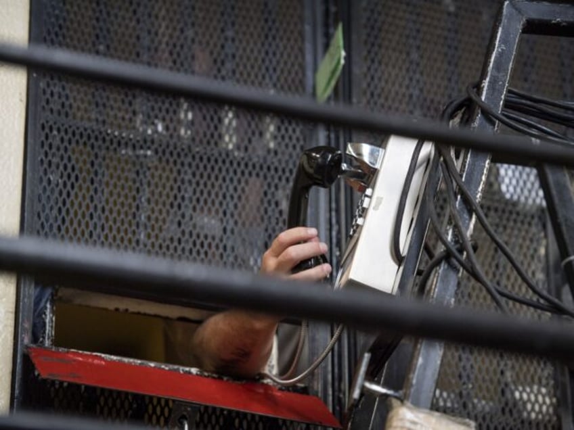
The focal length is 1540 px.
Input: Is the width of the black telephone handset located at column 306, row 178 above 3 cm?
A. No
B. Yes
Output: B. Yes
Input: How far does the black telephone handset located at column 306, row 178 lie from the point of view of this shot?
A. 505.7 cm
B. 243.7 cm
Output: B. 243.7 cm
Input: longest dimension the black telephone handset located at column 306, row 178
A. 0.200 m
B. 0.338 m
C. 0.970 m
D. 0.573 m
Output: A. 0.200 m
